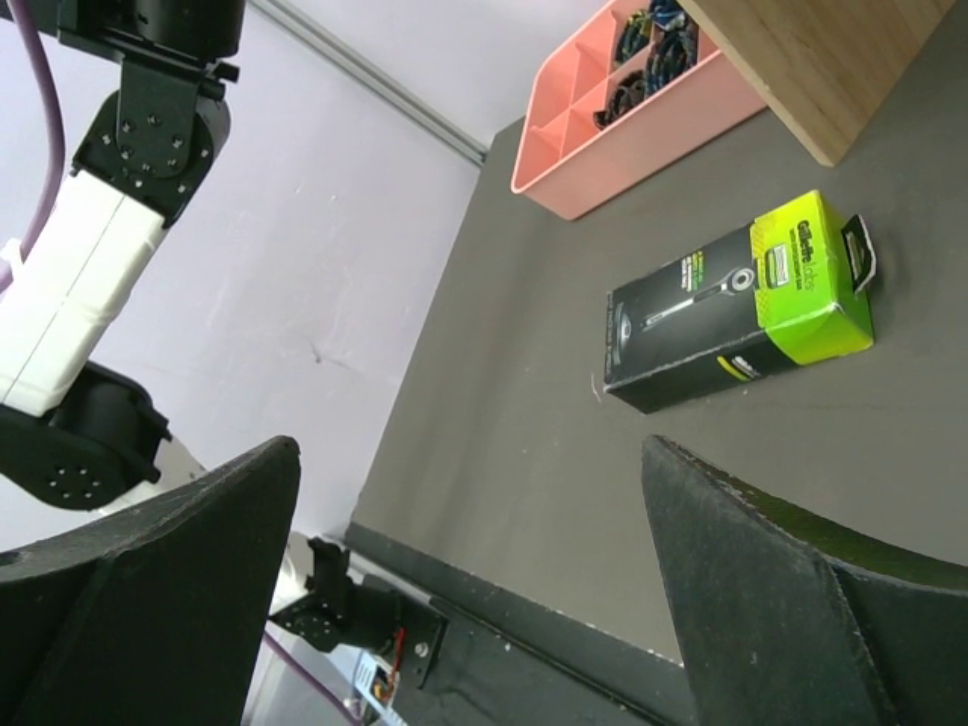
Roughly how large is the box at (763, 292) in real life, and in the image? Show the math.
True size ≈ 19.7 cm
Opposite edges: (606, 339), (875, 259)
Size in pixels = sqrt((875 - 606)^2 + (339 - 259)^2) = 281 px
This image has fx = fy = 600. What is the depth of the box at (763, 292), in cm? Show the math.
Depth = focal length * true size / size in pixels = 600 * 19.7 / 281 = 42.1 cm
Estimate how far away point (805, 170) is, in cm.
47.2
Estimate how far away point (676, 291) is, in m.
0.457
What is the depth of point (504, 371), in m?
0.712
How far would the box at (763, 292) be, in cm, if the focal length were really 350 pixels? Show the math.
Depth = focal length * true size / size in pixels = 350 * 19.7 / 281 = 24.5 cm
